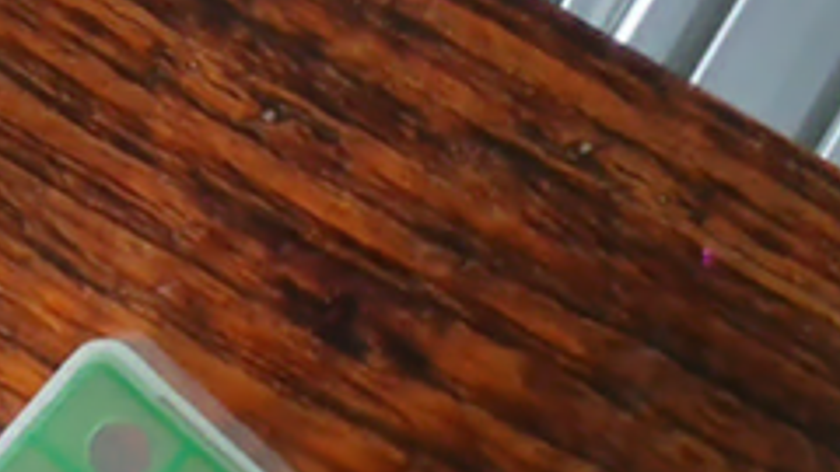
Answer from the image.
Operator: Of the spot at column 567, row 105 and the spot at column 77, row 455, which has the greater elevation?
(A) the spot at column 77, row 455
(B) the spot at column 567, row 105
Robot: A
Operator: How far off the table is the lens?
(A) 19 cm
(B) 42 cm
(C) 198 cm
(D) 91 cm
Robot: B
